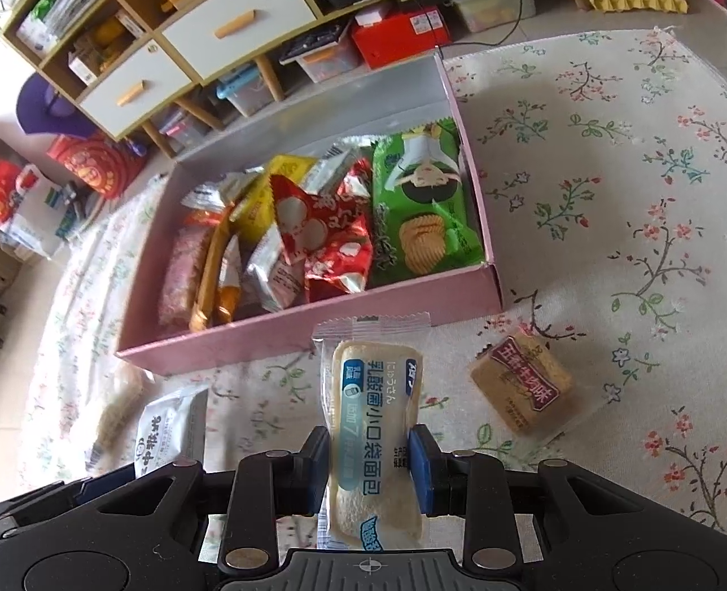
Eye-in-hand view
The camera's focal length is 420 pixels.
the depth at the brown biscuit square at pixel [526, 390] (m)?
0.163 m
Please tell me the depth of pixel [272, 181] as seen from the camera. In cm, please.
22.1 cm
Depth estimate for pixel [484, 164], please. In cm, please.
26.0 cm
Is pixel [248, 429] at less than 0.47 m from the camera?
Yep
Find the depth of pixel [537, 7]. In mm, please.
853 mm
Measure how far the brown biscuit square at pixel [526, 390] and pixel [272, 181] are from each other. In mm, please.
166 mm
